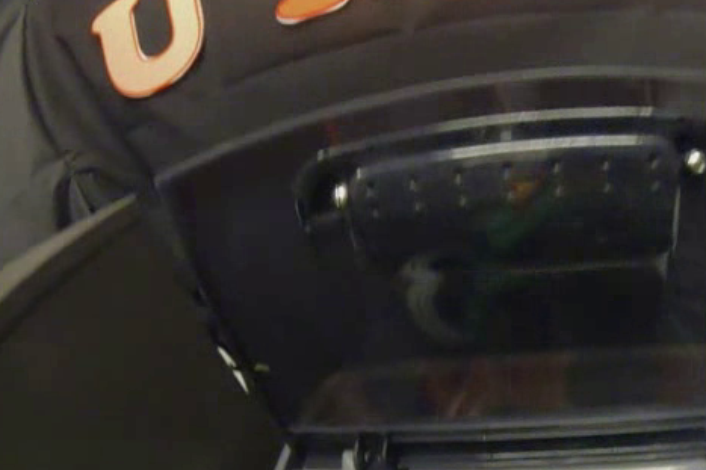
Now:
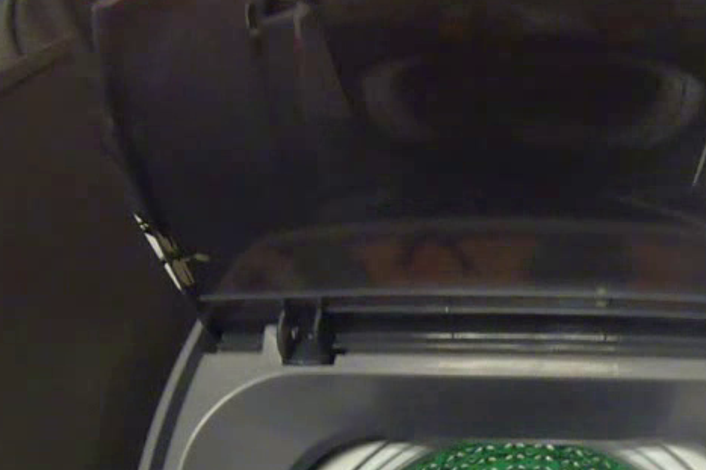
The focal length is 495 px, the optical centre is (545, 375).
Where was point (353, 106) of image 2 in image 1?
[393, 288]
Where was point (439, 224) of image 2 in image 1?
[472, 371]
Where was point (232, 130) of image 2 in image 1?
[299, 302]
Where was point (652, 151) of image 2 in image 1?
[626, 305]
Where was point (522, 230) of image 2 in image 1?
[537, 372]
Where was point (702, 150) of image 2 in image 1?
[666, 298]
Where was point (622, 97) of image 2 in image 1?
[595, 267]
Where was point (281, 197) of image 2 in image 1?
[347, 352]
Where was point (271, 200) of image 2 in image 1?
[338, 354]
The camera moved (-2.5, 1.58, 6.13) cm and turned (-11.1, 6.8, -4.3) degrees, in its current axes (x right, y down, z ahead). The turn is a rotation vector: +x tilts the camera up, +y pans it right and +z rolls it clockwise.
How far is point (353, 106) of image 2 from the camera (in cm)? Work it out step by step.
Match in image 1: (393, 288)
Lens distortion: too large to triangulate
Estimated depth: about 15.1 cm
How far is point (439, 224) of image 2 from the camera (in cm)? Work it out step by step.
Match in image 1: (472, 371)
Lens distortion: too large to triangulate
Estimated depth: about 20.3 cm
